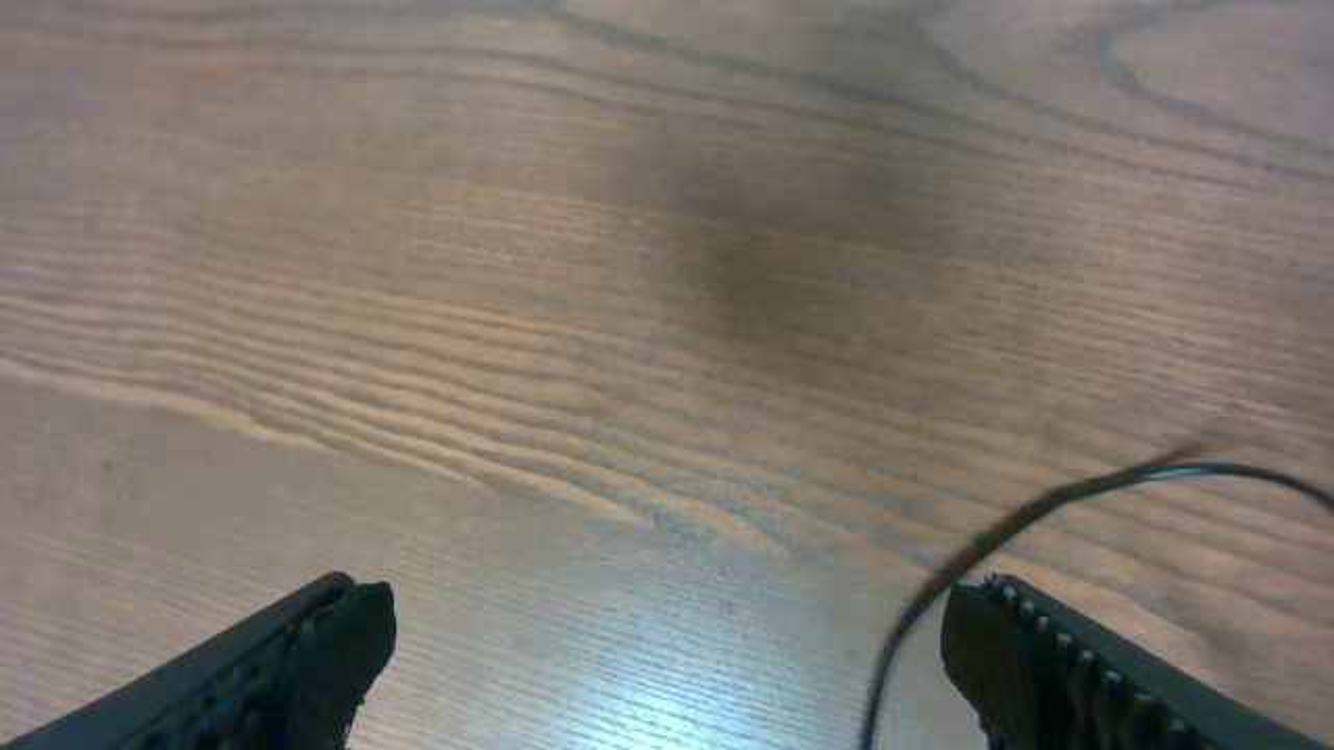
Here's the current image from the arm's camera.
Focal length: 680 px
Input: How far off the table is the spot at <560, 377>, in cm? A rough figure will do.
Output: 0
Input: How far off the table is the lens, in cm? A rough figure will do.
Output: 30
